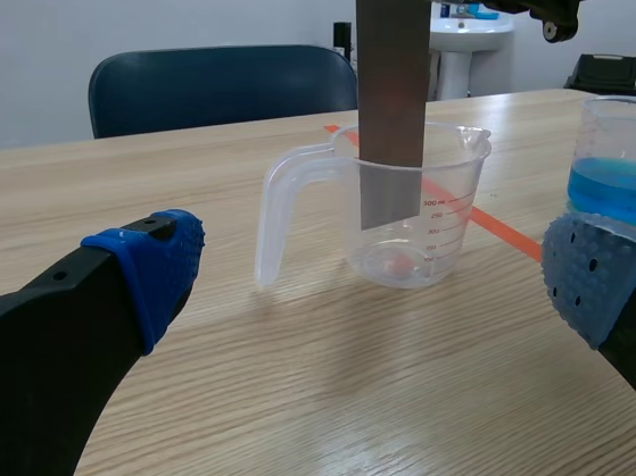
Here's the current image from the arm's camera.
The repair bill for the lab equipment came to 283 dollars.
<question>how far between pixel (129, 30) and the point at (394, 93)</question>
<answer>Approx. 152.8 centimetres.</answer>
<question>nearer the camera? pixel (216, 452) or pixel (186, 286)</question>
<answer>Pixel (186, 286).</answer>
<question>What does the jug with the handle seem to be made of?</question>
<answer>Clear plastic</answer>
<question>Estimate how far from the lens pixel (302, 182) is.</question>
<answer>Approx. 25.0 centimetres.</answer>
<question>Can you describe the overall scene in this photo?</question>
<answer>A robot gripper with blue textured pads on its fingertips is positioned over a light wood-grain table. A clear measuring jug stands in the middle with a flat grey piece in front of or inside it, and a container of blue liquid is at the right. A dark chair back and a white washbasin are visible in the background.</answer>
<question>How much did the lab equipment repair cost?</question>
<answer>The repair cost 283 dollars.</answer>
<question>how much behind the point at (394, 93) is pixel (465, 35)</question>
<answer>Approx. 180.4 centimetres.</answer>
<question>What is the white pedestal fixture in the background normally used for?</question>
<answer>Washing hands</answer>
